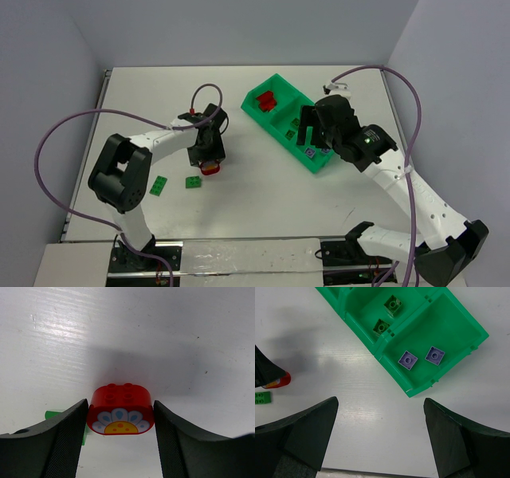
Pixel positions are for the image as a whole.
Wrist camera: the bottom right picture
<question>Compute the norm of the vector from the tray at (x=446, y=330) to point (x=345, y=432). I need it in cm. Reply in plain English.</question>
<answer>The Euclidean distance from the tray at (x=446, y=330) to point (x=345, y=432) measures 33.7 cm.</answer>
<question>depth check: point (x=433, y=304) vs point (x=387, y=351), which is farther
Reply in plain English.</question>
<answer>Between point (x=433, y=304) and point (x=387, y=351), the more distant from the lens is point (x=387, y=351).</answer>
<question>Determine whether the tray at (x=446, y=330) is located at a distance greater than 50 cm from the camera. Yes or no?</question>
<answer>no</answer>
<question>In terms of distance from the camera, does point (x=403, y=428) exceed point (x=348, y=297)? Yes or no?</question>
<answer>yes</answer>
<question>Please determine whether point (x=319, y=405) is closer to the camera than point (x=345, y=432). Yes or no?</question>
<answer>yes</answer>
